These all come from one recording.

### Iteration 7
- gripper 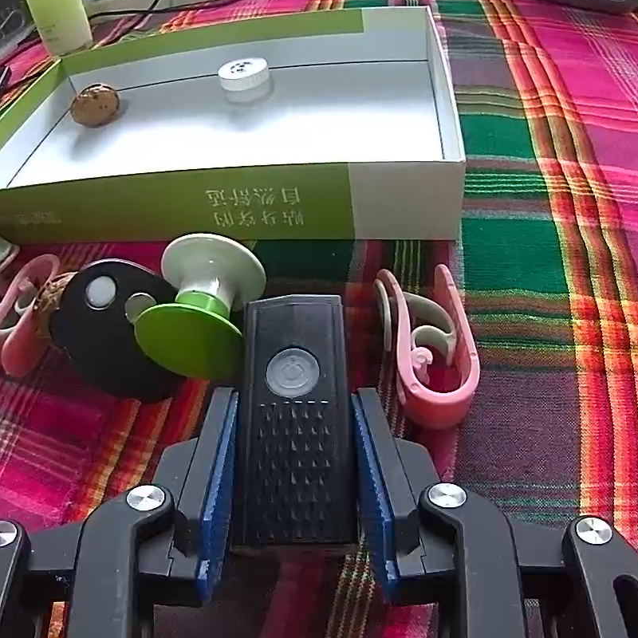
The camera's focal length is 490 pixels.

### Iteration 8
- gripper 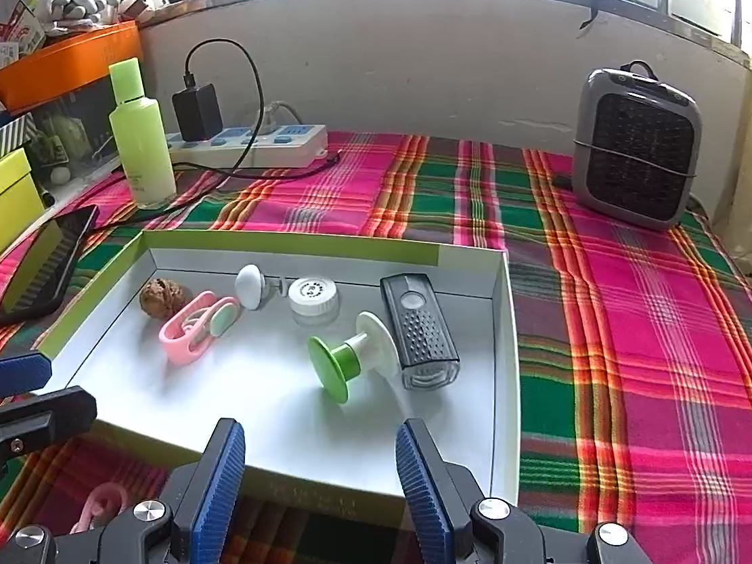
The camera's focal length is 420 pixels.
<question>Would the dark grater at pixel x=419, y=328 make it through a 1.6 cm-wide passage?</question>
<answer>no</answer>
